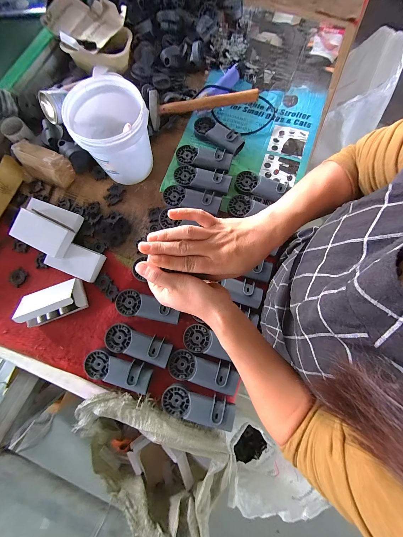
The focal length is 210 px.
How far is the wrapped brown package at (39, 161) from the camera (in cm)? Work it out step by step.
Endpoints: (11, 150), (76, 175)
Actual span ≈ 18.7 cm
Span in pixels = sqrt((76 - 11)^2 + (175 - 150)^2) = 70 px
Depth = focal length * actual span / span in pixels = 210 * 18.7 / 70 = 56.1 cm
